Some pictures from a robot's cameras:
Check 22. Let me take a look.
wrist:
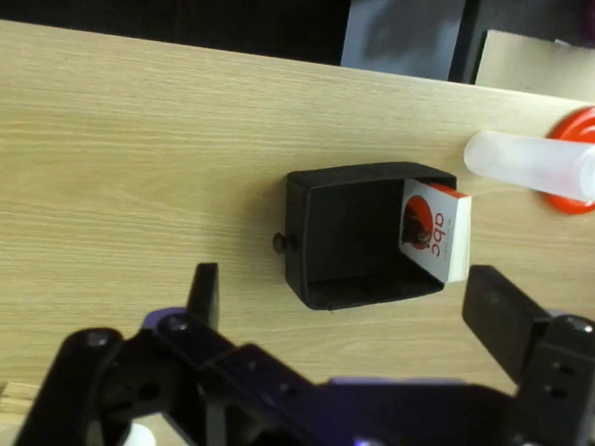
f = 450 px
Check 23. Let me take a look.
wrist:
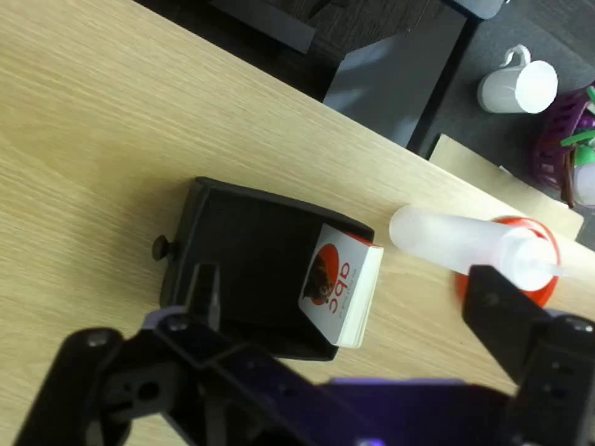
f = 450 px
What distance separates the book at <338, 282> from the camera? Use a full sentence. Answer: The distance from the camera to the book at <338, 282> comes out to 411mm.
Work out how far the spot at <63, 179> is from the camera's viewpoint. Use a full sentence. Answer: The camera depth at the spot at <63, 179> is 392mm.
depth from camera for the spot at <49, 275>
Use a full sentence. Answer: As far as I can tell, the spot at <49, 275> is 404mm from the camera.
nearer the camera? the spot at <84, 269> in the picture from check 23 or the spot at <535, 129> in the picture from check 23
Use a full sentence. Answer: The spot at <84, 269> in the picture from check 23 and the spot at <535, 129> in the picture from check 23 differ in depth, and the closer of them is the spot at <84, 269> in the picture from check 23.
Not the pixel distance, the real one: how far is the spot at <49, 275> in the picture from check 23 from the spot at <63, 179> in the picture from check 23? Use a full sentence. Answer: The 3D distance between the spot at <49, 275> in the picture from check 23 and the spot at <63, 179> in the picture from check 23 comes to 91mm.
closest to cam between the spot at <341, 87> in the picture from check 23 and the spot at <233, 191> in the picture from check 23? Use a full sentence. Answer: When the spot at <341, 87> in the picture from check 23 and the spot at <233, 191> in the picture from check 23 are compared by distance to the camera, the closer is the spot at <233, 191> in the picture from check 23.
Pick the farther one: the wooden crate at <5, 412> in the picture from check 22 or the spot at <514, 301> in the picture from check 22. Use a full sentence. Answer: Of the pair the wooden crate at <5, 412> in the picture from check 22 and the spot at <514, 301> in the picture from check 22, the one farther out is the wooden crate at <5, 412> in the picture from check 22.
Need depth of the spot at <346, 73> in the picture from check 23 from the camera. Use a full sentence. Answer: The range from the camera to the spot at <346, 73> in the picture from check 23 is 1188mm.
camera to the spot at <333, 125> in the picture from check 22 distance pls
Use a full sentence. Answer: Looking through the camera, the spot at <333, 125> in the picture from check 22 is about 504mm away.
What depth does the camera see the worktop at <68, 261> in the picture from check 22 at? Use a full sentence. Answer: The depth of the worktop at <68, 261> in the picture from check 22 is 464mm.
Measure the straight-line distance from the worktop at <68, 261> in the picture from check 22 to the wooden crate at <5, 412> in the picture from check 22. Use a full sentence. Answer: A string stretched from the worktop at <68, 261> in the picture from check 22 to the wooden crate at <5, 412> in the picture from check 22 would measure 173mm.
